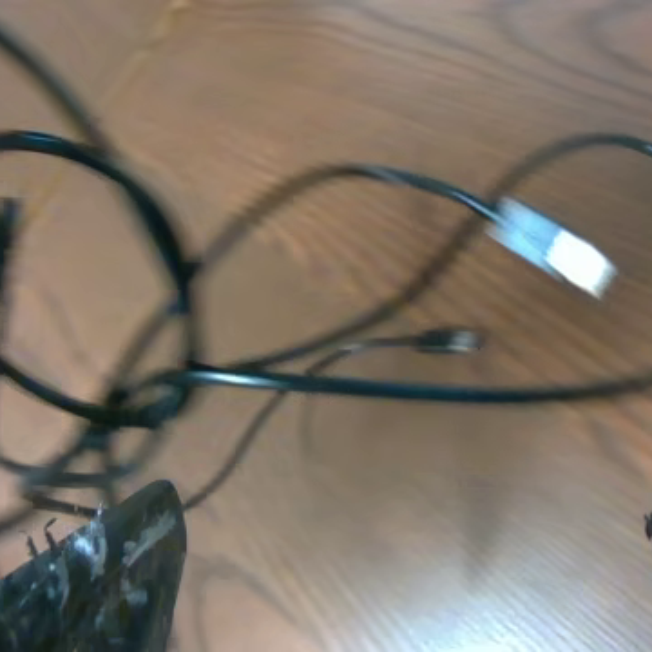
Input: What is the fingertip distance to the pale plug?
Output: 27.8 centimetres
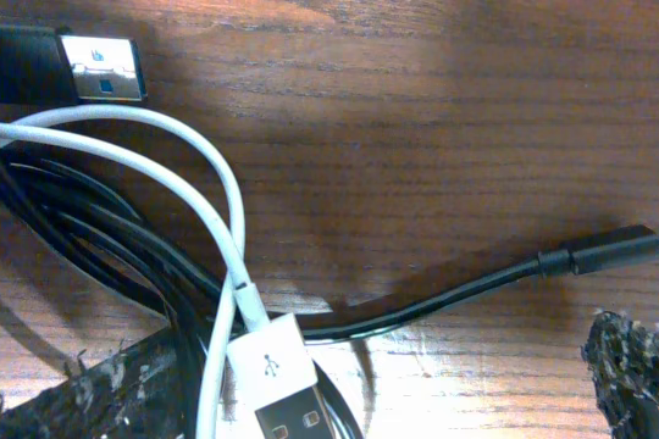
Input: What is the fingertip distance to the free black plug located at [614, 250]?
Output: 6.1 centimetres
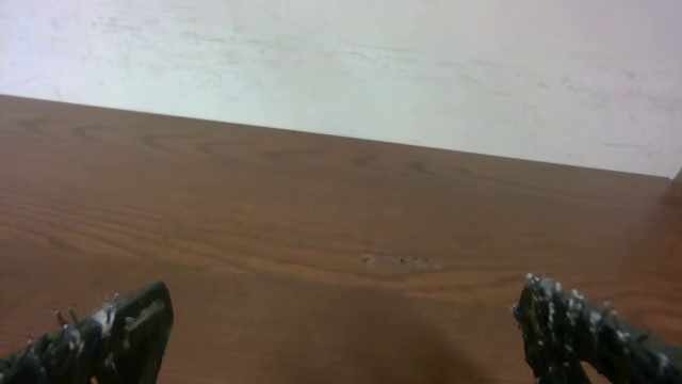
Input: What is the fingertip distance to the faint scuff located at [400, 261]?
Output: 27.2 centimetres
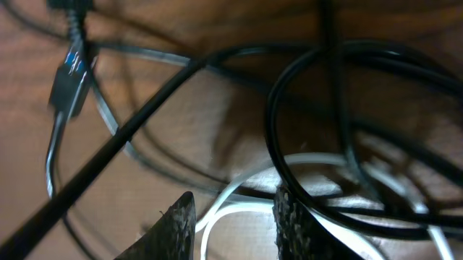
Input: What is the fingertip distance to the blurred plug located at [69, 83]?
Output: 10.0 centimetres
